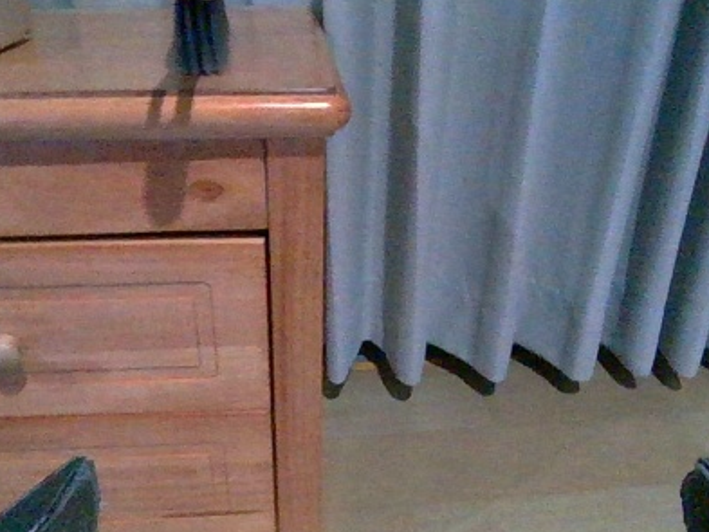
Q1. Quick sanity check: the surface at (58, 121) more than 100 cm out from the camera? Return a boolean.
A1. false

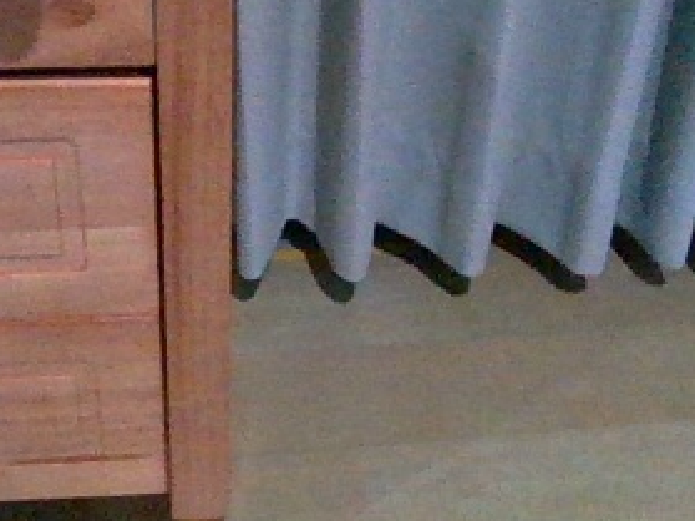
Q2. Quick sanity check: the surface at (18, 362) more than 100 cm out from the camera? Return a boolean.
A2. false

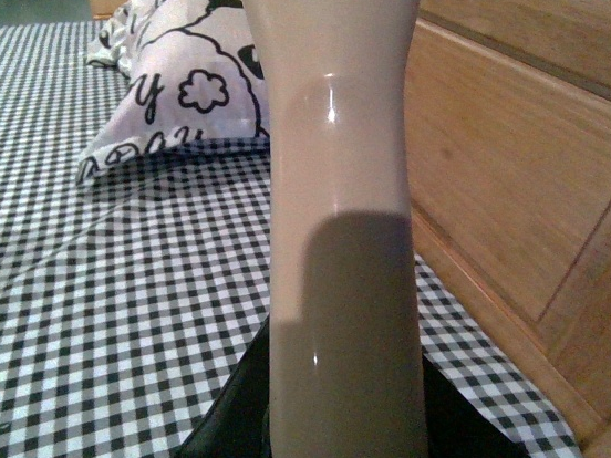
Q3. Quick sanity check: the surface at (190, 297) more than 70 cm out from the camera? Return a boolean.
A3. false

